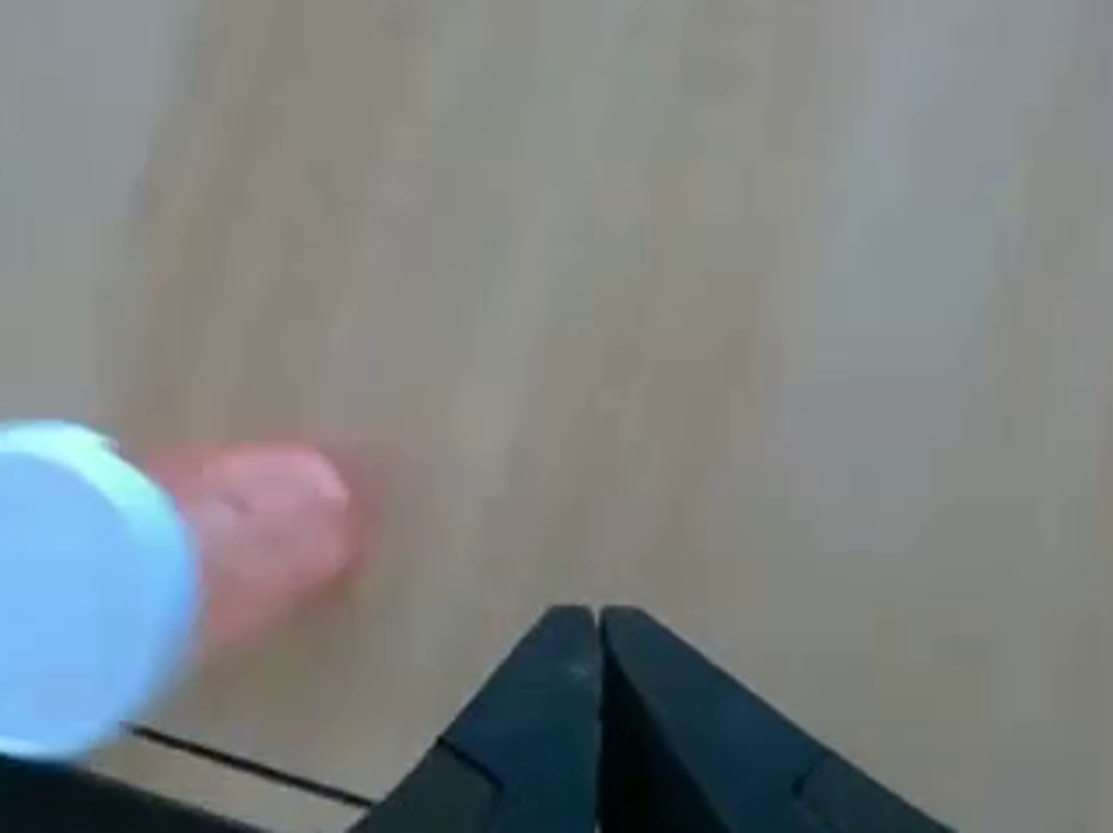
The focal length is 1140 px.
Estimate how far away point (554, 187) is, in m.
0.14
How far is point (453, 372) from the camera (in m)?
0.15
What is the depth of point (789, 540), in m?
0.14
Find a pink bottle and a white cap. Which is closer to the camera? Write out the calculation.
Pink bottle: pixel (253, 519), depth ≈ 13.2 cm
White cap: pixel (36, 582), depth ≈ 9.3 cm
Depths: 9.3 < 13.2
Answer: white cap
